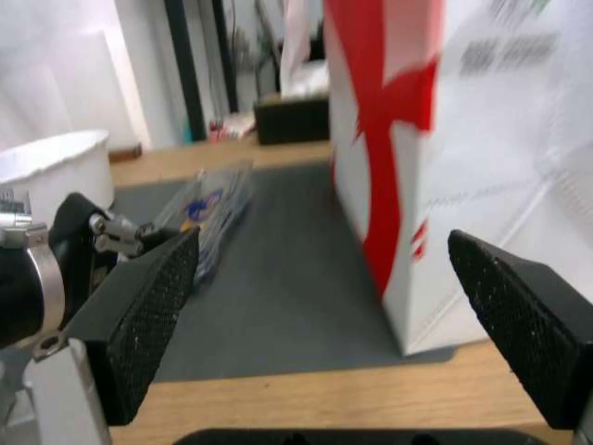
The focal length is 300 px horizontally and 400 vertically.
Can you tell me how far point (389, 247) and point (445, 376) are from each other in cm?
7.9

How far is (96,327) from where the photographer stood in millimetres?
71

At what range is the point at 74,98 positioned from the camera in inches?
29.17

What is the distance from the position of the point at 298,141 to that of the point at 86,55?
1.731ft

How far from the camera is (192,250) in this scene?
113mm

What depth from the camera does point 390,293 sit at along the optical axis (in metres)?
0.245

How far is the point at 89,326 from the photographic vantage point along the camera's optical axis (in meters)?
0.071

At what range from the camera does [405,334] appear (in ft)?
0.725

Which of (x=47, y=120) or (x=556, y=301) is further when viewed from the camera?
(x=47, y=120)

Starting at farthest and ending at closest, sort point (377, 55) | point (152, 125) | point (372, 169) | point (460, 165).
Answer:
point (152, 125), point (372, 169), point (377, 55), point (460, 165)

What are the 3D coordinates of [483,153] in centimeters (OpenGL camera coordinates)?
(11.3, 3.3, -18.0)

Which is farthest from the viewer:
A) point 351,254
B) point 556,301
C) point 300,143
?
point 300,143

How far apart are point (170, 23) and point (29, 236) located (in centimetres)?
80.3

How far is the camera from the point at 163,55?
93.7 cm

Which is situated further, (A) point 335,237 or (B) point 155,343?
(A) point 335,237

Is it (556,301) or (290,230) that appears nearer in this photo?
(556,301)

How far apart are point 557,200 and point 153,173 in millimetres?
717

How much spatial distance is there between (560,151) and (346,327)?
0.579 feet

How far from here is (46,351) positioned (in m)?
0.066

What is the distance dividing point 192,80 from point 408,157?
88.4 cm

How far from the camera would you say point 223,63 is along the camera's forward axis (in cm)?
137.5

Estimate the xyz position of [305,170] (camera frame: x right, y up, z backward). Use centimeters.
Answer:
(1.5, 8.0, -57.7)

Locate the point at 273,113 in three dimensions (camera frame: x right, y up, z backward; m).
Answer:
(-0.053, 0.187, -0.661)
